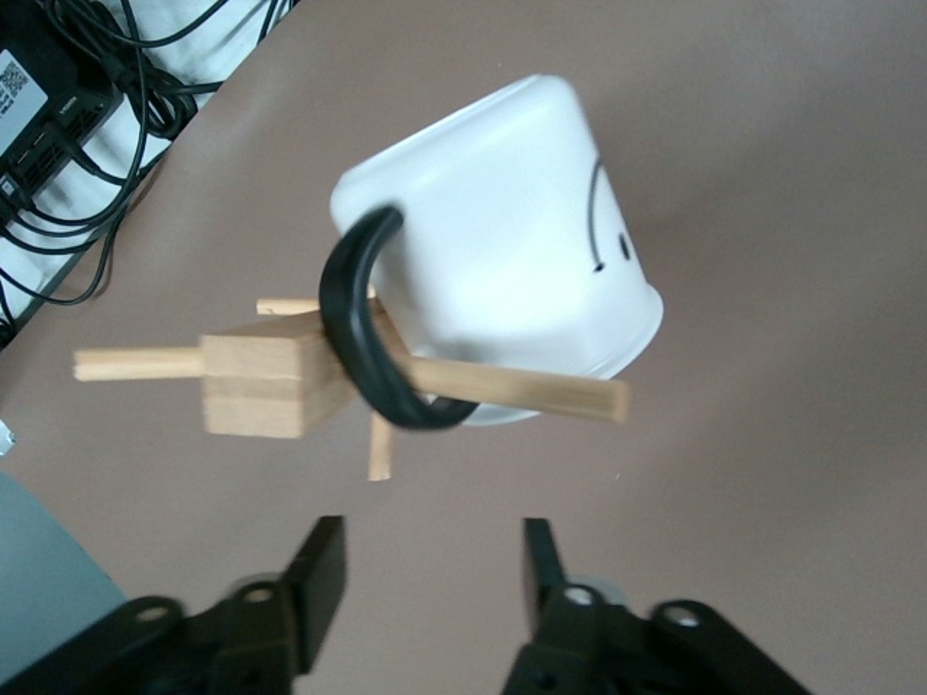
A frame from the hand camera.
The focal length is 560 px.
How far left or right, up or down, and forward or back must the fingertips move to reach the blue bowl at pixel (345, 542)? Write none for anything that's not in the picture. none
